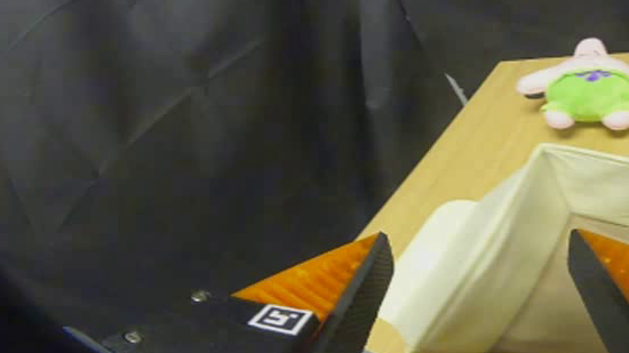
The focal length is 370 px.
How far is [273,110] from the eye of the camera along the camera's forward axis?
672 millimetres

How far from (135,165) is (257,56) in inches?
11.59

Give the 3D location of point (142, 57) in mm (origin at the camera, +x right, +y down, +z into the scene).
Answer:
(-311, -184, 537)

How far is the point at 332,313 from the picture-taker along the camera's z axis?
96 millimetres

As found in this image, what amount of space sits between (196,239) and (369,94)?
468mm

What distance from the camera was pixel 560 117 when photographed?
1.264 ft

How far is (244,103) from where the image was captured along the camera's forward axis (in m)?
0.64

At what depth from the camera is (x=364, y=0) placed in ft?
2.27

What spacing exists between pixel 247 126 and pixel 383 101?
11.73 inches

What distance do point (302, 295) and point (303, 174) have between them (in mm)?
622

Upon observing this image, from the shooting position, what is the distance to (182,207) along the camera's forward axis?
0.62 m

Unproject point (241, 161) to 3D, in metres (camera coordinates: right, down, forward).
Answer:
(-0.136, -0.025, 0.661)

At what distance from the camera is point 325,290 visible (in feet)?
0.35

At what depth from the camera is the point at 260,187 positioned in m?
0.69

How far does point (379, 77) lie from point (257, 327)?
715 millimetres

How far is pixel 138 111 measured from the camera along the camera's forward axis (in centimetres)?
55.5

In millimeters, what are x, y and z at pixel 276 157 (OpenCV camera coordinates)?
(-74, -35, 692)

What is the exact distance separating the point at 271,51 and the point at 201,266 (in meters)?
0.42
